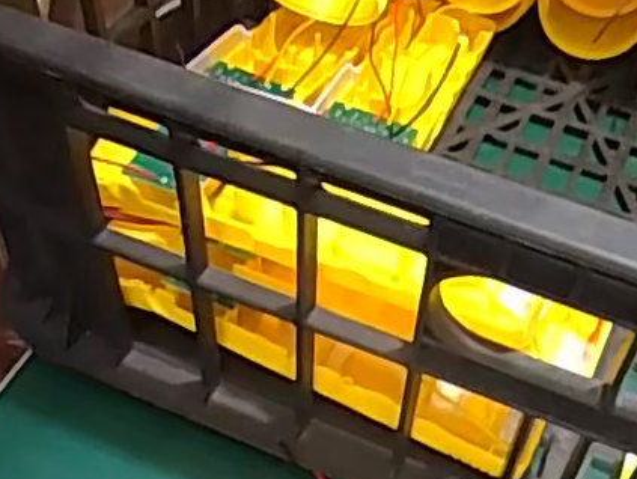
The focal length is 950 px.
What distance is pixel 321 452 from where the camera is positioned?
29.4 cm

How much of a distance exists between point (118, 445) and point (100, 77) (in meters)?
0.137

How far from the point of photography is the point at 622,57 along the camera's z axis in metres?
0.426

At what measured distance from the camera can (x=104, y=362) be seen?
310 mm

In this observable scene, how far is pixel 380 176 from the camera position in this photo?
0.195 metres

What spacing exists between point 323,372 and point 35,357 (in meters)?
0.098

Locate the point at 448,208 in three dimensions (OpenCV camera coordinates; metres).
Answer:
(0.026, -0.006, 0.192)

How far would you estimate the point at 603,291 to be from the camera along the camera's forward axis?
0.196 metres

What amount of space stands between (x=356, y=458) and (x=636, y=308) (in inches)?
4.85

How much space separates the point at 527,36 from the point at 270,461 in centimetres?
24.7

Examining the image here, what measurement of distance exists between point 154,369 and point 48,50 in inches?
5.14

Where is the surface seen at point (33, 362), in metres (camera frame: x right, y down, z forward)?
(-0.093, 0.041, 0.317)

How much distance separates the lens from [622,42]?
0.427 meters

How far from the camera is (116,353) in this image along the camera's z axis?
312 mm

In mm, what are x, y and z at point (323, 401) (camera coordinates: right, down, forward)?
(2, 51, 297)

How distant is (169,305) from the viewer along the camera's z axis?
304 millimetres

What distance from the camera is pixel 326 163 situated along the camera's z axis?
0.647 ft
